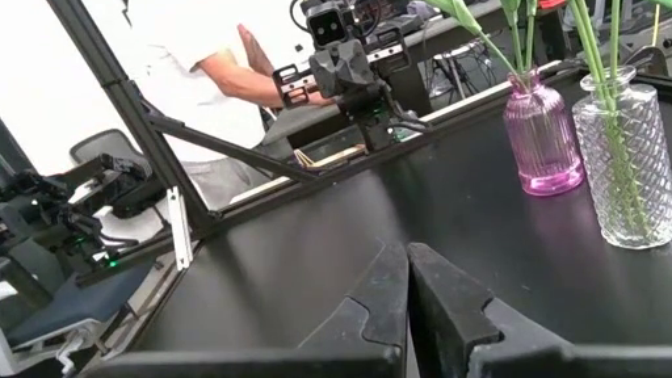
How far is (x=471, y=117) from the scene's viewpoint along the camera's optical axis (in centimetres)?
73.2

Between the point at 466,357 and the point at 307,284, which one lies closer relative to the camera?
the point at 466,357

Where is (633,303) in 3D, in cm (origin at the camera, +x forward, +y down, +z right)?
(27.1, 7.8, 20.2)

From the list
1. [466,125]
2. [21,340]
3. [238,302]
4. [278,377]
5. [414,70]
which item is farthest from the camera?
[21,340]

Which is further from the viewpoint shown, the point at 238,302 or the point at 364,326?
the point at 238,302

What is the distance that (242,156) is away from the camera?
776 millimetres

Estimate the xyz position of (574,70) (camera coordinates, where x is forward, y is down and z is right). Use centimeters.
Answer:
(70.5, -20.7, 41.5)

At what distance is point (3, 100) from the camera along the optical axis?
2.863 meters

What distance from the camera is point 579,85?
0.661 meters

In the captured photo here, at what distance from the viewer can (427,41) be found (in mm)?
1010

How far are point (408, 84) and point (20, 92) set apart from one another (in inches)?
116.06

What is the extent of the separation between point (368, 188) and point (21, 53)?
3.243m

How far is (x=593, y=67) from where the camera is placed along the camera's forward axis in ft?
0.948

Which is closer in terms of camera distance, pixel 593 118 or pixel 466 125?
pixel 593 118

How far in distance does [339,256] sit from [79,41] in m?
0.566

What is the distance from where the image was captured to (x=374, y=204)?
60.3 centimetres

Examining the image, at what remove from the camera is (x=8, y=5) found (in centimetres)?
293.6

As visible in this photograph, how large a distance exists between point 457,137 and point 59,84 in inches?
129.09

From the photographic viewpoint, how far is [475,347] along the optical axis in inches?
2.30

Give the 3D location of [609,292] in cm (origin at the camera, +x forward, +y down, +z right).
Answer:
(28.8, 7.4, 19.6)

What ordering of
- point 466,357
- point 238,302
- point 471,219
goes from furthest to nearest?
point 238,302 → point 471,219 → point 466,357

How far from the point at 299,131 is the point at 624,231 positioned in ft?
2.878

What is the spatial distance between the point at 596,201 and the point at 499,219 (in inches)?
4.43
